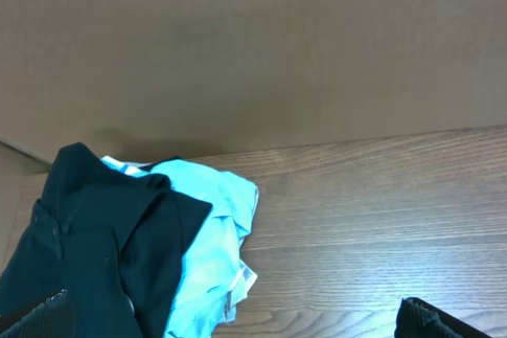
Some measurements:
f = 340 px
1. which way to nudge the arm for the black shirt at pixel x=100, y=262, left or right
Confirmed: left.
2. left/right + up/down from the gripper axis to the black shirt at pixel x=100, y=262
Move the gripper 12.4 cm to the left and 12.3 cm down.
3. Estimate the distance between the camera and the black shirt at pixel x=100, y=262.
I'd say 30.8 cm.
